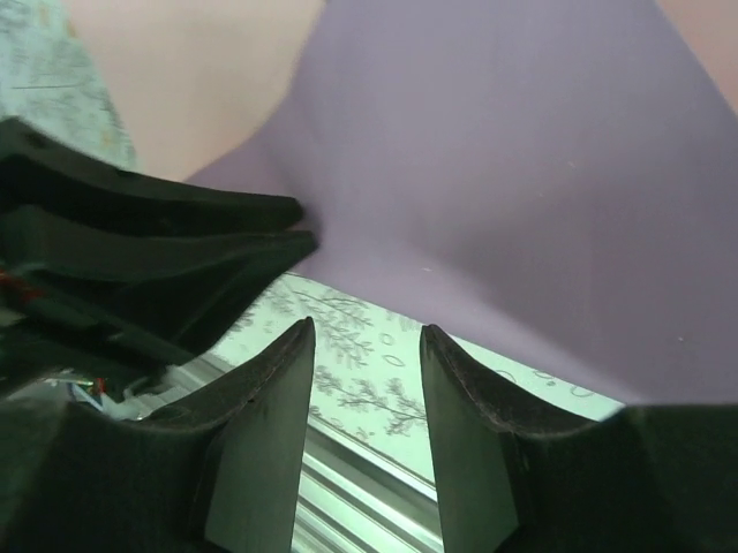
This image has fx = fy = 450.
**Am I to the right of the lilac sheet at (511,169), meaning I should slide left? Yes or no?**
no

**How far ahead of your fingertips is the lilac sheet, counting only the way the gripper faces (centimeters)? A rough figure will do.**
About 6 centimeters along the axis.

